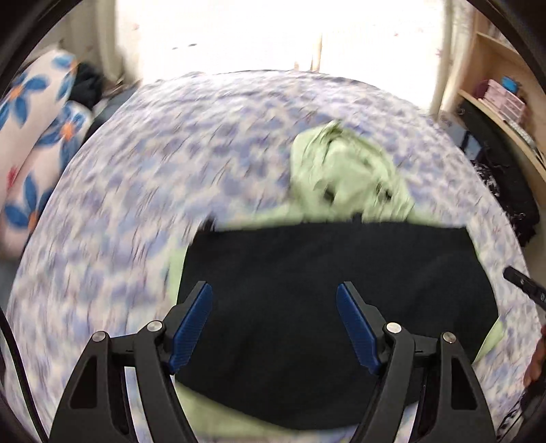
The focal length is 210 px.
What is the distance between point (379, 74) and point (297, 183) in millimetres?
1139

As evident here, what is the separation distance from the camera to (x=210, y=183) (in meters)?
0.36

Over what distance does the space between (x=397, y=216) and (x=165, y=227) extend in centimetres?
39.6

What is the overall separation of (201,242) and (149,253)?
96 millimetres

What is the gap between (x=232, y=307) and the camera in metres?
0.23

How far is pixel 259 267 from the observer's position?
267 mm

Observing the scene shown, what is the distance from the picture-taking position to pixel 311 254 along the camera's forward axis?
0.28 meters

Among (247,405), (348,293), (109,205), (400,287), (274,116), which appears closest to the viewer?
(348,293)

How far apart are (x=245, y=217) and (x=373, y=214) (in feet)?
0.70

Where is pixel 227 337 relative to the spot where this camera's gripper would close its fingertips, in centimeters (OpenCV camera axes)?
(-4.9, 8.3, 7.8)

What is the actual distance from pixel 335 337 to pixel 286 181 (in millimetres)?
266

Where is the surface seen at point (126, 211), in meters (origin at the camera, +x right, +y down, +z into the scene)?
(-0.273, -0.037, 0.326)

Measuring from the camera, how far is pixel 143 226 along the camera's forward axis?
0.31m

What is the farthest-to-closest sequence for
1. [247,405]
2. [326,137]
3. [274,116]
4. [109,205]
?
[274,116]
[326,137]
[109,205]
[247,405]

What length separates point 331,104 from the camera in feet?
1.91

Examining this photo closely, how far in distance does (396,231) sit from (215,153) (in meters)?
0.38

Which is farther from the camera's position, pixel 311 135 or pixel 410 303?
pixel 311 135

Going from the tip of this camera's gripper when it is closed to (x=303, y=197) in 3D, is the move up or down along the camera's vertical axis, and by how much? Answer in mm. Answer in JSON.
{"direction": "up", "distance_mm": 87}

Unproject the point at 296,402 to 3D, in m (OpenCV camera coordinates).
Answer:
(0.026, 0.182, 0.167)

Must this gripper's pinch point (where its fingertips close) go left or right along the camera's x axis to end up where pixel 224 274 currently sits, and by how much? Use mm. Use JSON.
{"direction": "left", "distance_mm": 59}

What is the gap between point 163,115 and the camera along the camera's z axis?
1.648 feet

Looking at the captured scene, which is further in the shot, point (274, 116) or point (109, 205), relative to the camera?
point (274, 116)

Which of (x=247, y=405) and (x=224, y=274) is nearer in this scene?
(x=247, y=405)

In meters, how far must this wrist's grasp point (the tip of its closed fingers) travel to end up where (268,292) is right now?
0.12

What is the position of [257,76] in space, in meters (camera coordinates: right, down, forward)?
(-0.064, -0.689, 0.748)

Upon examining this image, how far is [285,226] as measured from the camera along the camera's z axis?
303mm

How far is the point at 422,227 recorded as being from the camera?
1.039 ft
